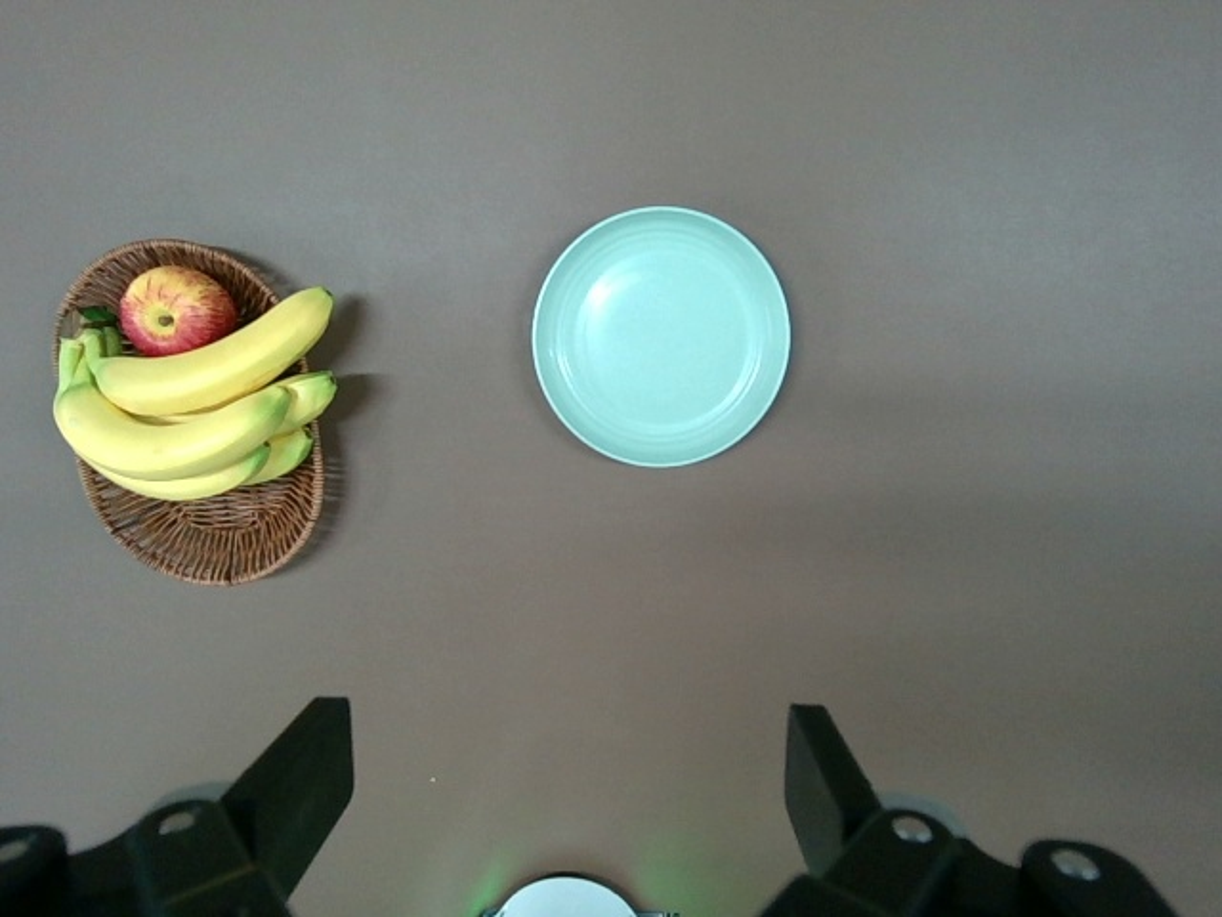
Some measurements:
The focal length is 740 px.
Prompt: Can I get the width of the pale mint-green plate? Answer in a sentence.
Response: The pale mint-green plate measures 7.9 inches across.

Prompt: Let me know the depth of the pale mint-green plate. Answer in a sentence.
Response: In this image, the depth of the pale mint-green plate is roughly 23.3 inches.

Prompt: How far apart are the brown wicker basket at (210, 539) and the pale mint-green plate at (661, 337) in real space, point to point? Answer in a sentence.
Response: The estimated distance from the pale mint-green plate to the brown wicker basket is 16.6 inches.

